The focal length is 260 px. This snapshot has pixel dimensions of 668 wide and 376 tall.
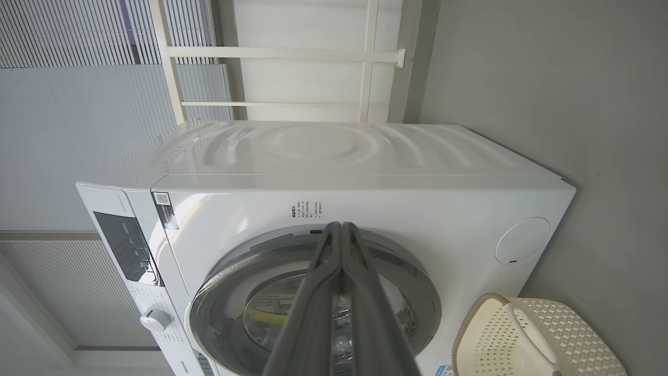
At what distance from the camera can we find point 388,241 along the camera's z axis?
386mm

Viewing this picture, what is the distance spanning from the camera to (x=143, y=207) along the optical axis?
37.5cm

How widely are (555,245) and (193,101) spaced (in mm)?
1323

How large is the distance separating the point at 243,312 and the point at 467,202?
431mm

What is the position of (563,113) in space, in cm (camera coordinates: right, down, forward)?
(38.7, -12.6, 41.8)

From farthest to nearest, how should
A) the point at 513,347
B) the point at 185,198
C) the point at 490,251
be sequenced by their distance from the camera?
the point at 513,347, the point at 490,251, the point at 185,198

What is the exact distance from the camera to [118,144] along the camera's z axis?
1.16m

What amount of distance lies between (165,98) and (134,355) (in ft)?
6.44

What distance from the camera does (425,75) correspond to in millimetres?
945

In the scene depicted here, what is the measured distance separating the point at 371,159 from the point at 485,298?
32.5 cm

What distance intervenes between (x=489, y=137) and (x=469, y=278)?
13.92 inches

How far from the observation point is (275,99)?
1.13 m

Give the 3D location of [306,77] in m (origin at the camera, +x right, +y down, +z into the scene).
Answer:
(-0.125, -0.473, 1.088)

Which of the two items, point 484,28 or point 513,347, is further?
point 484,28

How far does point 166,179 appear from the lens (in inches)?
15.07

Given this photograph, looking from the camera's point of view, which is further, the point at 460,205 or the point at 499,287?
the point at 499,287

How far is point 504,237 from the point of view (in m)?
0.41

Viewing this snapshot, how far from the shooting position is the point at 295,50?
3.203 ft

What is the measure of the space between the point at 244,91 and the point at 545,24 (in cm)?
104.3

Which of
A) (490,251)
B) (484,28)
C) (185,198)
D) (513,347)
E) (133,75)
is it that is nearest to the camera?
(185,198)

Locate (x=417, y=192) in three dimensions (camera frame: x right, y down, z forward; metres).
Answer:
(0.118, 0.007, 0.368)

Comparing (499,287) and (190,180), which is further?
(499,287)

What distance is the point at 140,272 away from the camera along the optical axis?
0.45 m
